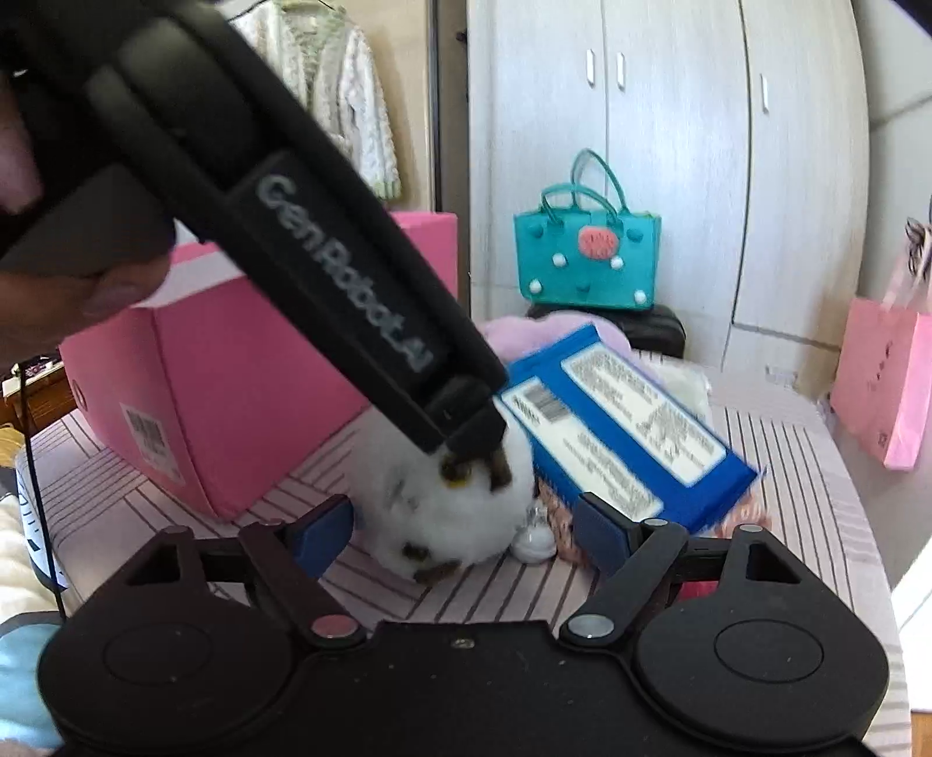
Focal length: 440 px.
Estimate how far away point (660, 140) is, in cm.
78.4
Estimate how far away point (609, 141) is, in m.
0.83
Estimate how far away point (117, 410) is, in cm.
18.0
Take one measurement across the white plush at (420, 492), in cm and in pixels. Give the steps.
Actual size ≈ 5.8 cm
Opposite edges: (352, 496), (533, 486)
Size in pixels = √((533 - 352)² + (496 - 486)²) = 181 px
